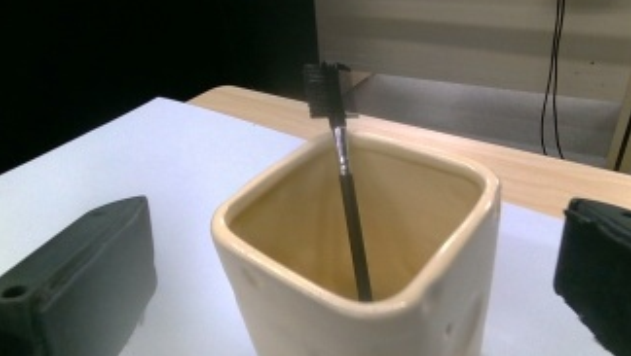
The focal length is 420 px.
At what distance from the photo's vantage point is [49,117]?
2.534 ft

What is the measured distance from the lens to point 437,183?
0.544 feet

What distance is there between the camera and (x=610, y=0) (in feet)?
3.522

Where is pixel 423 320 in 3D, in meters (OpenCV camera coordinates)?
(0.029, 0.039, 0.114)

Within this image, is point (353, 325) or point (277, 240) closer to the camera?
point (353, 325)

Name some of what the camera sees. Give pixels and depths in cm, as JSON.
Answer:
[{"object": "spoolie brush", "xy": [345, 176], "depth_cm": 17.9}, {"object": "cup", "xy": [371, 339], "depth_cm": 11.1}]

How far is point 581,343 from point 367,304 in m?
0.155

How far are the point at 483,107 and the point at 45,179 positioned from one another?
1.409 metres

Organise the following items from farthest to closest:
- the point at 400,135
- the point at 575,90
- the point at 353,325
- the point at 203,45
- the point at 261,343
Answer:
the point at 575,90 > the point at 203,45 > the point at 400,135 > the point at 261,343 > the point at 353,325

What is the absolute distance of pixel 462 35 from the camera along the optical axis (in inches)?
52.45

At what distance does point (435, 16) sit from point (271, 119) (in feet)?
3.467

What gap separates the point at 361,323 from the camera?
108 mm

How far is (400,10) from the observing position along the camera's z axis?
1416mm

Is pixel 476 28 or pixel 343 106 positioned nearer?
pixel 343 106

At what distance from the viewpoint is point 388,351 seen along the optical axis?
11.5 centimetres

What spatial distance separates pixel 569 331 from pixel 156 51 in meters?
0.931

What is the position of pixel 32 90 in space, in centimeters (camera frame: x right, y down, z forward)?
(-49.7, -15.4, 73.8)

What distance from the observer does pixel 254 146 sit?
409 millimetres
